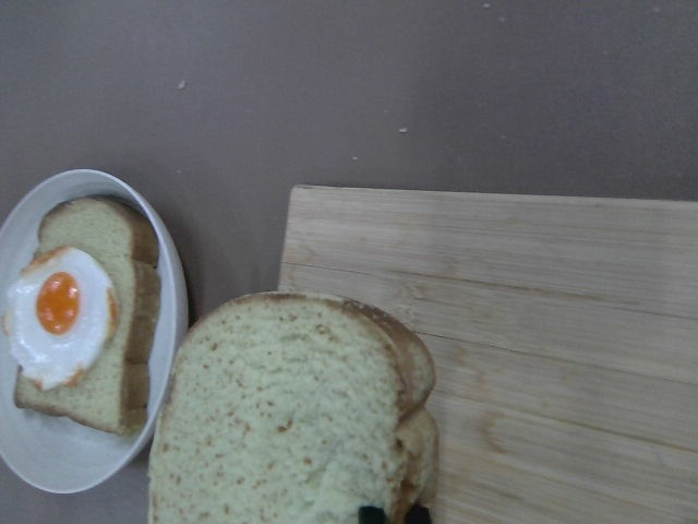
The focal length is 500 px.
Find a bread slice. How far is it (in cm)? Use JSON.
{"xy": [295, 419], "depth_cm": 14.4}
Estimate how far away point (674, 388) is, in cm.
17.8
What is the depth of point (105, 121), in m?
0.36
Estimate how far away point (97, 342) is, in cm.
30.3
